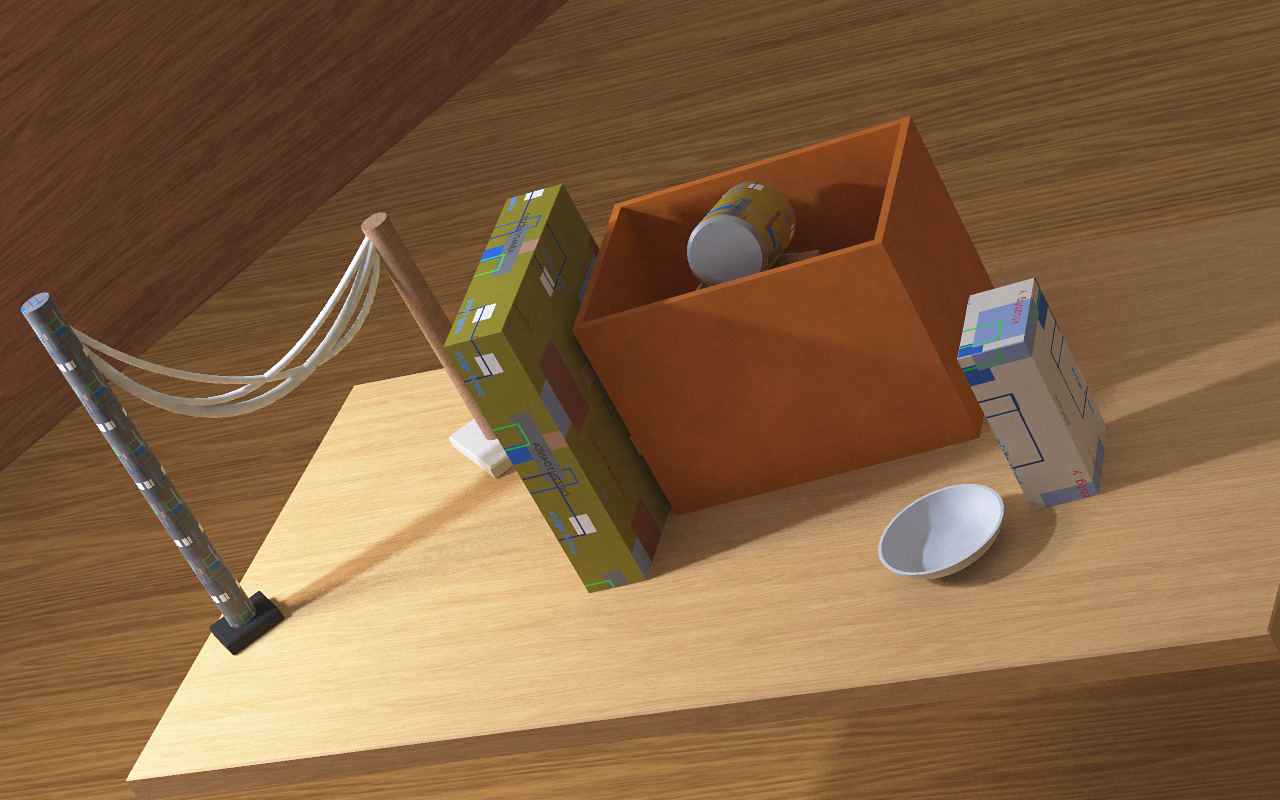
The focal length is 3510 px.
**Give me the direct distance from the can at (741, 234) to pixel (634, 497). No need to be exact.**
0.3 meters

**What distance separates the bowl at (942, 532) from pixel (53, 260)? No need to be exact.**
2.7 meters

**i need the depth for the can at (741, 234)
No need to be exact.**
3.1 meters

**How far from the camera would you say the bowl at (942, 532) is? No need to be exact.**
3.0 meters

